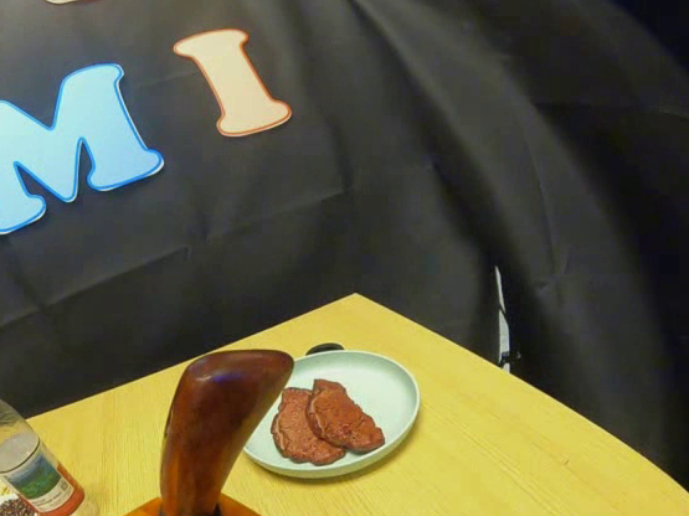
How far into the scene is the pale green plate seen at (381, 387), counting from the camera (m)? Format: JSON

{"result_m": 0.421}

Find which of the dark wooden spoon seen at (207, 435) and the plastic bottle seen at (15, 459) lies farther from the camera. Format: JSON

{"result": "plastic bottle"}

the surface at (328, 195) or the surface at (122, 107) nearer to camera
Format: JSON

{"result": "surface at (122, 107)"}

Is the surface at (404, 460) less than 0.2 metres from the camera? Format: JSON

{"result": false}

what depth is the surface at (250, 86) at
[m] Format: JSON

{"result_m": 0.730}

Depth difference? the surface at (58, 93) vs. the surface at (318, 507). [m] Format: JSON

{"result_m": 0.270}

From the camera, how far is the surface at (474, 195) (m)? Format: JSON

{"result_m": 0.724}

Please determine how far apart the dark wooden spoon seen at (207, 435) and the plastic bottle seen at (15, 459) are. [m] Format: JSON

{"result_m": 0.296}

